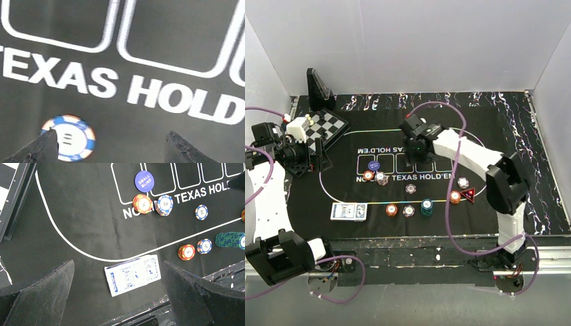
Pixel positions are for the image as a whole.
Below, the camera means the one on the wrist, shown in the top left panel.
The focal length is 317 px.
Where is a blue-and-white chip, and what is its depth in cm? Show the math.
Position in the image: (68, 138)
Edge pixels: (57, 116), (85, 158)
Size in the image = √((85 - 57)² + (158 - 116)²) = 50 px
Real size ≈ 4.1 cm
Distance from the camera = focal length × real size / size in the image = 317 × 4.1 / 50 = 26.0 cm
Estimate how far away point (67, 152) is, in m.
0.25
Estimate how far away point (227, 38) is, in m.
0.21
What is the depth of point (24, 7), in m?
0.20
